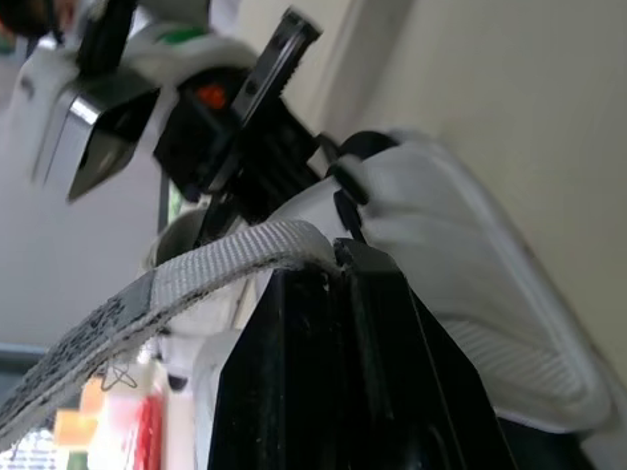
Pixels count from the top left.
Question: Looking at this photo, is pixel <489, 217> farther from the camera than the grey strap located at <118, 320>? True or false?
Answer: true

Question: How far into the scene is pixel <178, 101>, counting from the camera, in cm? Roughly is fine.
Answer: 18cm, roughly.

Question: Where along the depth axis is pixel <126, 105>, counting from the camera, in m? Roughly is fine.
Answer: Around 0.16m.

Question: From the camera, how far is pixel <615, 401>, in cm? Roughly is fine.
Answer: Looks like 11cm.

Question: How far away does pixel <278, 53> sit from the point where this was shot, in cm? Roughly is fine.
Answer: 17cm.

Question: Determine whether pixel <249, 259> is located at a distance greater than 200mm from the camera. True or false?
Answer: false

